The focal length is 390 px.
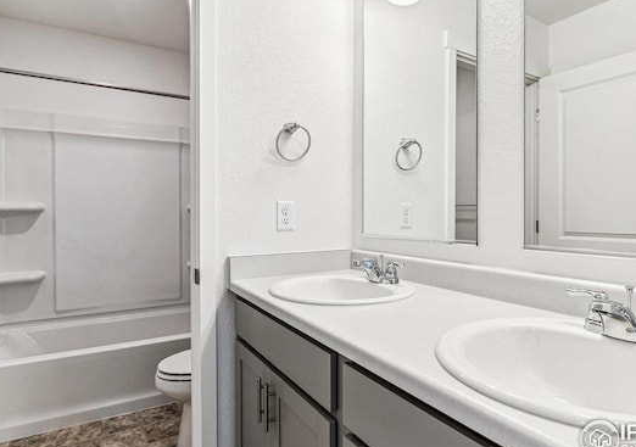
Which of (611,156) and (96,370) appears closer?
(611,156)

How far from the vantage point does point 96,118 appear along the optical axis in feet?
8.69

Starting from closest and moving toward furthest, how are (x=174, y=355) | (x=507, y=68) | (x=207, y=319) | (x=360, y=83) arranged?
(x=507, y=68) → (x=207, y=319) → (x=360, y=83) → (x=174, y=355)

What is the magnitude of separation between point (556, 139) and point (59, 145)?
2.73m

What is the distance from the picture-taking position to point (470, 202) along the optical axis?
3.93ft

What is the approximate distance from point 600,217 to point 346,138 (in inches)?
40.5

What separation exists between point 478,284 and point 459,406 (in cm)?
67

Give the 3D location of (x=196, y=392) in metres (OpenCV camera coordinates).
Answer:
(-0.42, 0.59, 1.40)

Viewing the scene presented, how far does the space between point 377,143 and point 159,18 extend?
5.73ft

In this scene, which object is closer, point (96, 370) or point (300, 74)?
point (300, 74)

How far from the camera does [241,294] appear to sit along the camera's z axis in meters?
1.31

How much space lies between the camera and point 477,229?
117cm

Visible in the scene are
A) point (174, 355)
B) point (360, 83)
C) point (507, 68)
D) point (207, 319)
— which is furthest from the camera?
point (174, 355)

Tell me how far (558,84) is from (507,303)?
0.58 meters

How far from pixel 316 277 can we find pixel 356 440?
0.72 meters

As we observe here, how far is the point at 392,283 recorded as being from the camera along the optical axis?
129 centimetres

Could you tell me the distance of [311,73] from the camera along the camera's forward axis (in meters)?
1.60

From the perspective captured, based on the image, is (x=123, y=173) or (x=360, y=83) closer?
(x=360, y=83)

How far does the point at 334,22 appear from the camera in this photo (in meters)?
1.65

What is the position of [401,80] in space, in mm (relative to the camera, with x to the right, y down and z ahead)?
(328, -555, 1514)

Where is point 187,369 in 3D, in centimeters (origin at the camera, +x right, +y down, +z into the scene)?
(-58, 66, 180)

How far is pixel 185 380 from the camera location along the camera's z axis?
1733 mm

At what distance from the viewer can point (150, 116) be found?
282 cm
